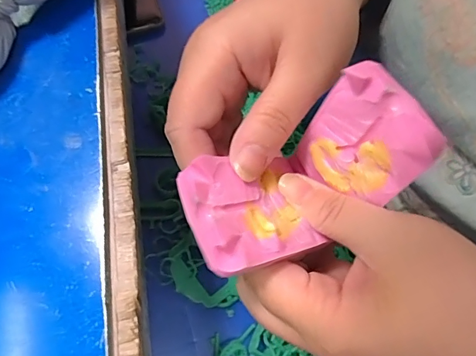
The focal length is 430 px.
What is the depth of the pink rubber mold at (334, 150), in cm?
16.9
